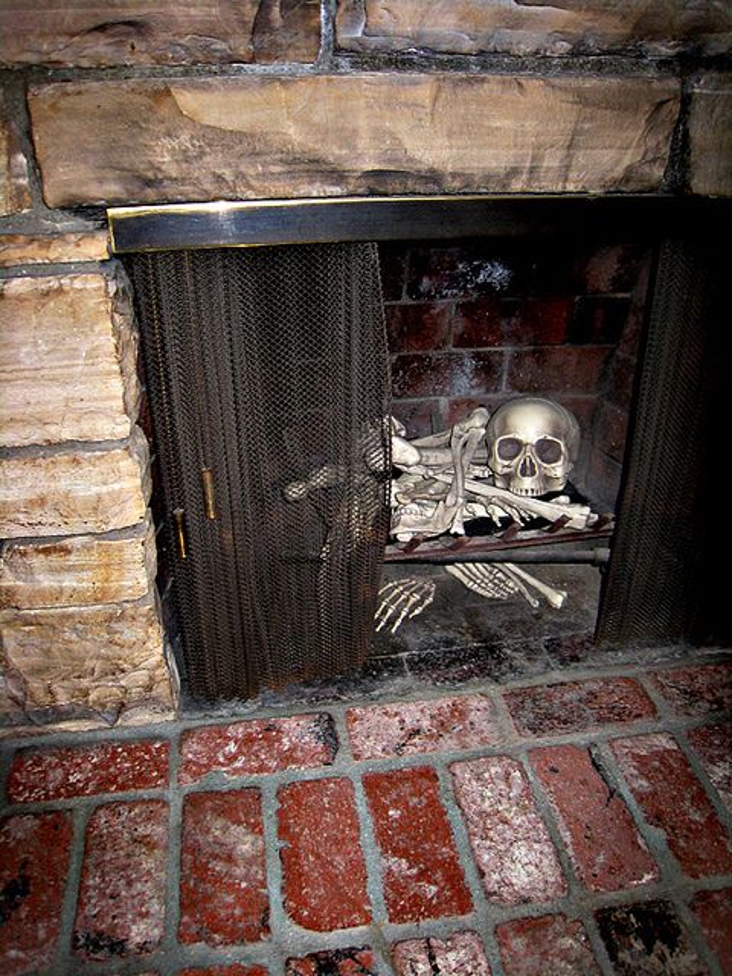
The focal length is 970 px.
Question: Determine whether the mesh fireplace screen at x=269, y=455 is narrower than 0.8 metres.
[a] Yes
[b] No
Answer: [a] Yes

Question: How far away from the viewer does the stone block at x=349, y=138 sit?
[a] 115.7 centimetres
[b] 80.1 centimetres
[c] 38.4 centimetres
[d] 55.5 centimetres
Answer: [a] 115.7 centimetres

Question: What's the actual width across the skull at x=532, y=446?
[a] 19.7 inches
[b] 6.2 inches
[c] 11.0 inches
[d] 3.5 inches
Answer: [b] 6.2 inches

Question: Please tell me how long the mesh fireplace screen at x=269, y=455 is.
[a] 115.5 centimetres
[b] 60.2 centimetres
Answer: [b] 60.2 centimetres

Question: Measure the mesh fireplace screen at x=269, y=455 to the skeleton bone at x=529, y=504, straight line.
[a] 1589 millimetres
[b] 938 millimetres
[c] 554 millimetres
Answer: [c] 554 millimetres

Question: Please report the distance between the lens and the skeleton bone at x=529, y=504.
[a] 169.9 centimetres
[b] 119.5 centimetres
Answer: [a] 169.9 centimetres

